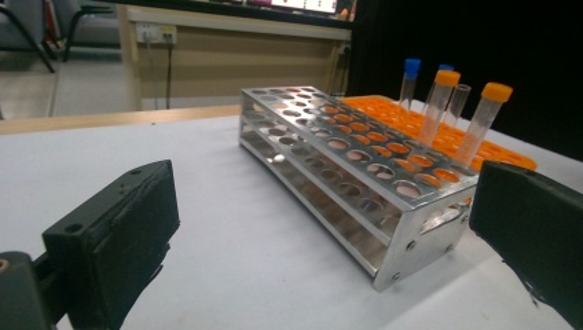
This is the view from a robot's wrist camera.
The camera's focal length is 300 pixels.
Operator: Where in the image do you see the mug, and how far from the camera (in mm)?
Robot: Mug not found.
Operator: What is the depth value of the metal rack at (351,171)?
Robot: About 213 millimetres.
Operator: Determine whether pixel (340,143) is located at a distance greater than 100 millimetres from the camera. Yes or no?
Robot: Yes.
